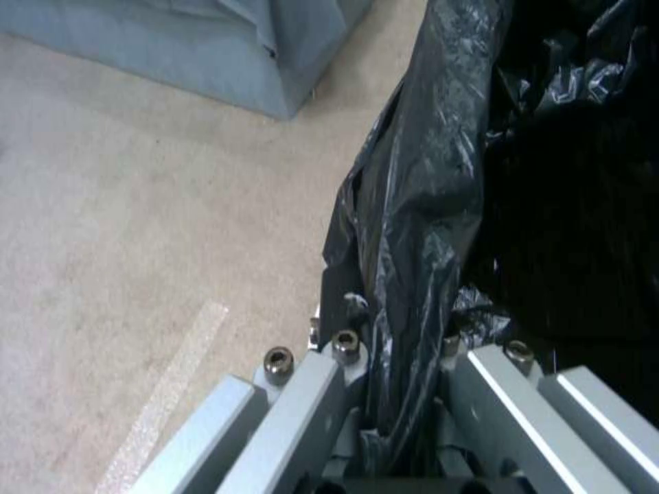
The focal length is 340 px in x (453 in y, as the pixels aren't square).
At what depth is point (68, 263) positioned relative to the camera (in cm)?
62.4

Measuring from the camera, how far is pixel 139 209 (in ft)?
2.177

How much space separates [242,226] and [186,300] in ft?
0.442

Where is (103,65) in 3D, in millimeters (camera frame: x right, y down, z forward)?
(-641, -399, 949)

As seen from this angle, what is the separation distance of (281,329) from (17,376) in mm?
422

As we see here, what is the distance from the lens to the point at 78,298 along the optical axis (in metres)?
0.583

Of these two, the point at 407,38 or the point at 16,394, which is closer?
the point at 16,394

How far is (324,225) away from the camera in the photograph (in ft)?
1.901

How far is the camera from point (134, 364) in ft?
1.668

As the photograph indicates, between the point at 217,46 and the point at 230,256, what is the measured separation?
33.7 cm

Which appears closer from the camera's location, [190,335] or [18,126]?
[190,335]

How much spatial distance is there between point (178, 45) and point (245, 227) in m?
0.380

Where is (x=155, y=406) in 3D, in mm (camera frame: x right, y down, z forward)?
(-246, 163, 474)

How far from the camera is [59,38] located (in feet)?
3.225

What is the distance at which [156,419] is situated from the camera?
465 millimetres

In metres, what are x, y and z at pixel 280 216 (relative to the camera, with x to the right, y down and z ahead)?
(-0.088, -0.048, 0.607)

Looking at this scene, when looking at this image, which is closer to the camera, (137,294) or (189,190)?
(137,294)

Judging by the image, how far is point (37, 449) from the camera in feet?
1.541

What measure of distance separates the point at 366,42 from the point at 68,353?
76.9 centimetres

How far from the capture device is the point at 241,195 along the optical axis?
64.4 cm

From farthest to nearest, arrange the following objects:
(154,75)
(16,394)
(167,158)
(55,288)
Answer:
1. (154,75)
2. (167,158)
3. (55,288)
4. (16,394)

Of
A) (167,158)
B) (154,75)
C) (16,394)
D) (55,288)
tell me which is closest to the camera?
(16,394)

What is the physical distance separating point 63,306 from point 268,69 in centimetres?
48.2
